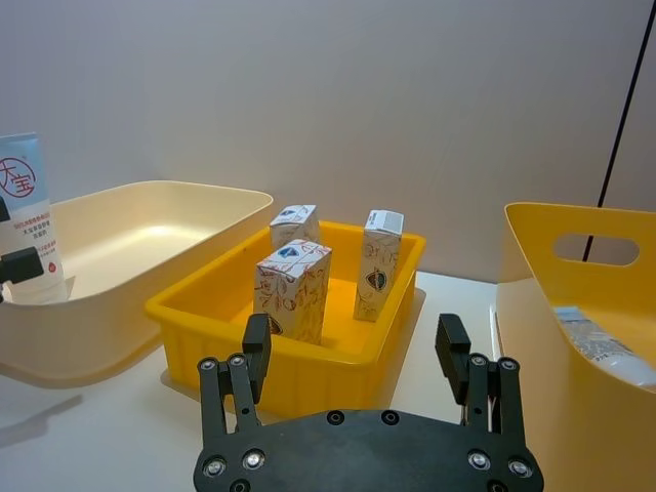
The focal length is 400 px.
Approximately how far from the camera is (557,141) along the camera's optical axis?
427 millimetres

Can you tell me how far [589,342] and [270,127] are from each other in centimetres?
43.7

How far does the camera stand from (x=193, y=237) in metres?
0.618

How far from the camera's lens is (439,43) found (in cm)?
43.4

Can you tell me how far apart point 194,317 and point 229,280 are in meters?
0.110

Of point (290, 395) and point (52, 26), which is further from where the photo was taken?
point (52, 26)

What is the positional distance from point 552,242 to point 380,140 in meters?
0.225

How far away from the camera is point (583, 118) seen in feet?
1.351

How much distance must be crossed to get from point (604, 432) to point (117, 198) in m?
0.617

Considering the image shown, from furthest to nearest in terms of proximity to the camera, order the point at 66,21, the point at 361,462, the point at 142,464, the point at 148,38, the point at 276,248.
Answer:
1. the point at 66,21
2. the point at 148,38
3. the point at 276,248
4. the point at 142,464
5. the point at 361,462

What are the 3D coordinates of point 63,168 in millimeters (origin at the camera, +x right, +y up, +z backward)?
(-480, 140, -719)

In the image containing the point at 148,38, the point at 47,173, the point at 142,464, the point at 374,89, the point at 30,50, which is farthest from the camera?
the point at 47,173

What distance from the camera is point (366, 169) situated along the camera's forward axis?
0.514 m

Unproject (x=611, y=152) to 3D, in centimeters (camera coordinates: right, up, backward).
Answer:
(29.3, 9.7, -41.4)

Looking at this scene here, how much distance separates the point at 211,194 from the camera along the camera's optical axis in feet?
1.980

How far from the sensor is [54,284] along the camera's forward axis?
1.369ft

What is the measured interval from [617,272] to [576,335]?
0.105 metres

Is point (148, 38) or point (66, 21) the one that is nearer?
point (148, 38)

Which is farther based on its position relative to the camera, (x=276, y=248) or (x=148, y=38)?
(x=148, y=38)

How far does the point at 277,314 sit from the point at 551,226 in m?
0.304

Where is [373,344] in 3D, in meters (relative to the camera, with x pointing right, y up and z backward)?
(0.028, -0.064, -0.259)

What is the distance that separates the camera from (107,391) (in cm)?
31.5

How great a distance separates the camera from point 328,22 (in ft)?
1.530
